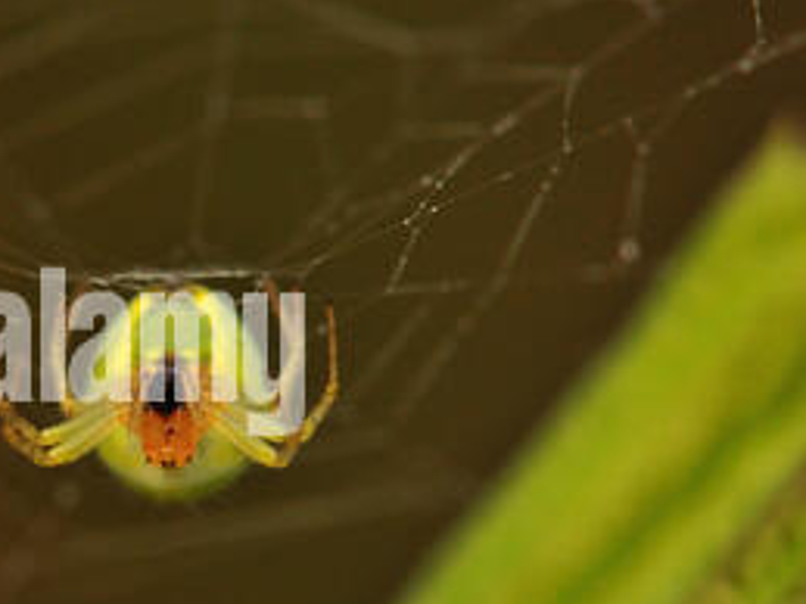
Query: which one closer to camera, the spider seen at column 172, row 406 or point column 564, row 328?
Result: The spider seen at column 172, row 406.
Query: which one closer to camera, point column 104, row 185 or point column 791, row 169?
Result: Point column 791, row 169.
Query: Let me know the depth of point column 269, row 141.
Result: About 0.094 m.
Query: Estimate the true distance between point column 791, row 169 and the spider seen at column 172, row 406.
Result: About 0.022 m.
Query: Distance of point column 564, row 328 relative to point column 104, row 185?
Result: About 0.020 m.
